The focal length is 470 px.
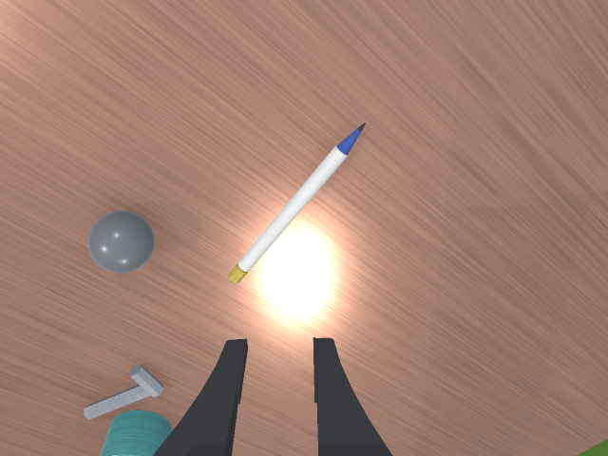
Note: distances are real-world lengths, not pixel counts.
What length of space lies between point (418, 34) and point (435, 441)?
28.7cm

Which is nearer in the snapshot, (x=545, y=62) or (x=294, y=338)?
(x=545, y=62)

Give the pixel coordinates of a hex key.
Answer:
(127, 395)

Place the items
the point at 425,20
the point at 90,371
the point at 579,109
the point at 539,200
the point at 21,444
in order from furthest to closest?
1. the point at 21,444
2. the point at 90,371
3. the point at 539,200
4. the point at 579,109
5. the point at 425,20

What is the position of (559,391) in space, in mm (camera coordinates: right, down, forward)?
(174, 112, 319)

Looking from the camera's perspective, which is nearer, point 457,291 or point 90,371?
point 457,291

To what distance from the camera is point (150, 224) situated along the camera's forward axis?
23.0cm

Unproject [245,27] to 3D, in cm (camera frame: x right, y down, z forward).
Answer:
(-2.3, -7.9, 18.3)

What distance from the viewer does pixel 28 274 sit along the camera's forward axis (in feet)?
0.80

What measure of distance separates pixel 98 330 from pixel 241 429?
125 mm

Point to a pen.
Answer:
(294,206)

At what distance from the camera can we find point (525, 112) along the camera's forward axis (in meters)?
0.21

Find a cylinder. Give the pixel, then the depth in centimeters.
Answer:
[136, 434], 29.3 centimeters

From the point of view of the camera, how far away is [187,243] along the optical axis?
237mm

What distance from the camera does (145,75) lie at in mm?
191

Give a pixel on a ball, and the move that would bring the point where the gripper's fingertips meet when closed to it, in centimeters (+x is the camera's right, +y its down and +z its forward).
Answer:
(121, 241), offset (-7.2, -3.0, 5.6)

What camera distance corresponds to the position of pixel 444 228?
24.0 centimetres

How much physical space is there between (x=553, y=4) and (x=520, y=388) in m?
0.24

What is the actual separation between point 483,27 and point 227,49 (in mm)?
103

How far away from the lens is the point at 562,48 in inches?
7.61

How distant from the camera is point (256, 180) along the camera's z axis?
8.65 inches
